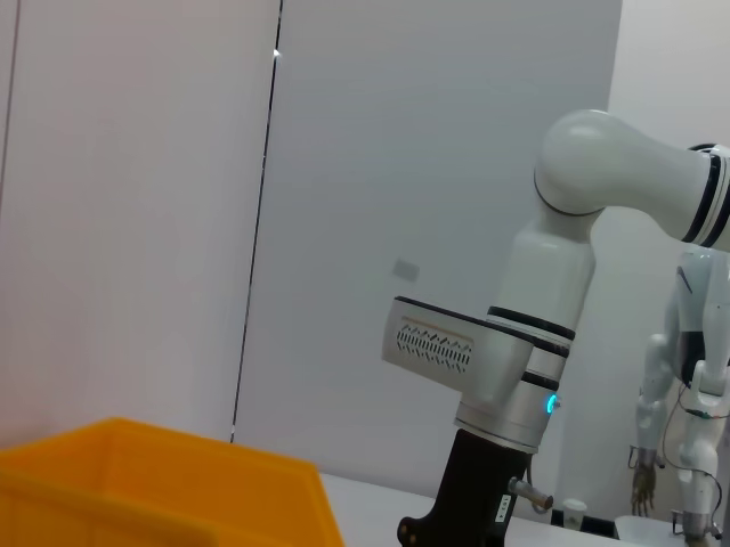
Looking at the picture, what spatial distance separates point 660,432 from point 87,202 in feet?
6.733

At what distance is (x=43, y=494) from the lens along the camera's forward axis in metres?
0.429

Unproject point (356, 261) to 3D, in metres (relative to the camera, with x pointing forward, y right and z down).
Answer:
(0.844, -0.001, -0.019)

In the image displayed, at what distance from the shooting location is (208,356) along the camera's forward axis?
2.626ft

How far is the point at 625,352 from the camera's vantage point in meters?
2.482

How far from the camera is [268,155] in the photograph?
2.850ft

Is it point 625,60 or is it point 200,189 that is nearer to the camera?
point 200,189

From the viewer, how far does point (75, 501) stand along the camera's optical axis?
0.421 meters

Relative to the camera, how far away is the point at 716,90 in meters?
2.388

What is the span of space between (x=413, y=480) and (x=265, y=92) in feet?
1.646

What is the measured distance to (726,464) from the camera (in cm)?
180.4

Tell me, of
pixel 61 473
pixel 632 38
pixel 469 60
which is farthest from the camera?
pixel 632 38

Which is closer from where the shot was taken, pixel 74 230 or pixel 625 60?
pixel 74 230

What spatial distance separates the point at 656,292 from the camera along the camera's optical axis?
245.4cm

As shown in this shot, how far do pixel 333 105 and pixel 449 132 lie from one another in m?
0.147

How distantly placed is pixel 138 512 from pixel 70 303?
0.231 m

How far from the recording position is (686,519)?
167.5 cm

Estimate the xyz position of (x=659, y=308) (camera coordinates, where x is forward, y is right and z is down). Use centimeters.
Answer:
(245.0, 105.8, 11.1)

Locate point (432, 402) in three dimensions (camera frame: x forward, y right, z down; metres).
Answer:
(0.823, 0.090, 0.150)

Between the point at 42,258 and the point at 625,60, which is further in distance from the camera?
the point at 625,60

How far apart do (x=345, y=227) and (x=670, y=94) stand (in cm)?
200.0

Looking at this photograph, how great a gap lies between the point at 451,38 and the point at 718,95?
1.965 metres

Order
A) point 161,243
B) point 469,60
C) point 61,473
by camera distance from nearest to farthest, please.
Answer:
point 61,473 < point 161,243 < point 469,60
